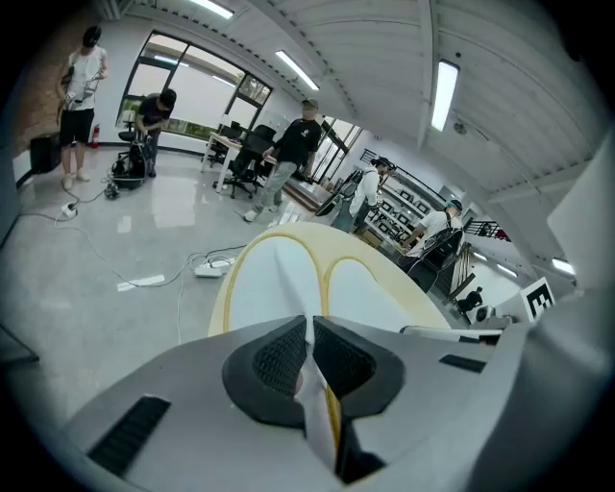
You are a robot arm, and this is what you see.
(1) Distance from camera to pixel 227,258: does it exceed 0.67 m?
Solution: Yes
(2) Does the camera see pixel 293,159 at a greater distance than pixel 201,172?
Solution: No
(3) Which is at less depth: pixel 200,229 or pixel 225,223?
Solution: Pixel 200,229
(4) is the camera less than 1.7 m away from pixel 411,126
Solution: No
(5) the depth at pixel 186,173?
Solution: Approx. 1.92 m
(6) distance pixel 411,126 and pixel 201,172
Solution: Approx. 4.34 m
(7) I want to know how far pixel 227,258 is from pixel 225,223.
Solution: Approx. 0.57 m
